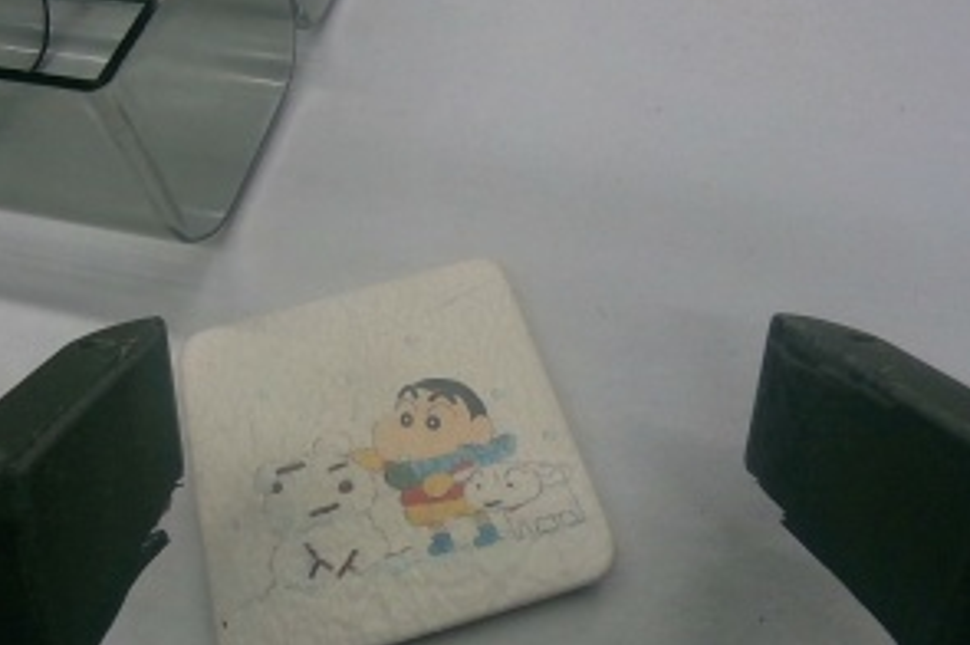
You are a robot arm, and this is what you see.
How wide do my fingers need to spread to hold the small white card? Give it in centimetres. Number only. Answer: 5.7
